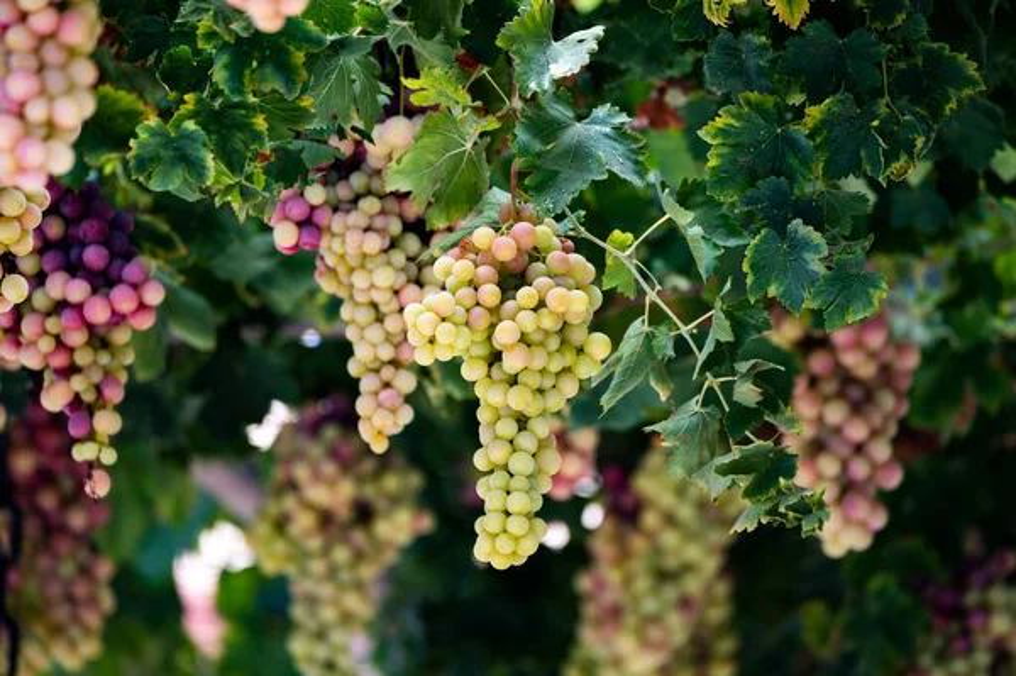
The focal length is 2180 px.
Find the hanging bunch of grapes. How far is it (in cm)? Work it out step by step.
Location: (513, 361)
Edge pixels: (510, 205), (513, 565)
Size in the image = √((513 − 510)² + (565 − 205)²) = 360 px
True size ≈ 24.0 cm
Distance = focal length × true size / size in the image = 2180 × 24.0 / 360 = 145.3 cm
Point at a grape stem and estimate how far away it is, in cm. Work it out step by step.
Location: (637, 278)
Edge pixels: (566, 207), (701, 354)
Size in the image = √((701 − 566)² + (354 − 207)²) = 200 px
True size ≈ 13.9 cm
Distance = focal length × true size / size in the image = 2180 × 13.9 / 200 = 151.5 cm
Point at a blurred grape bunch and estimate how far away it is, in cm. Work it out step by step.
Location: (849, 421)
Edge pixels: (845, 327), (854, 549)
Size in the image = √((854 − 845)² + (549 − 327)²) = 222 px
True size ≈ 21.2 cm
Distance = focal length × true size / size in the image = 2180 × 21.2 / 222 = 208.2 cm
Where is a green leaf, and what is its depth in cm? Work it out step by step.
Location: (574, 149)
Edge pixels: (517, 153), (642, 144)
Size in the image = √((642 − 517)² + (153 − 144)²) = 125 px
True size ≈ 8.6 cm
Distance = focal length × true size / size in the image = 2180 × 8.6 / 125 = 150.0 cm
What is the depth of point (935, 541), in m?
2.726
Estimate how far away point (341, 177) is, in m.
1.664
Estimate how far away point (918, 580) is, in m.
2.674
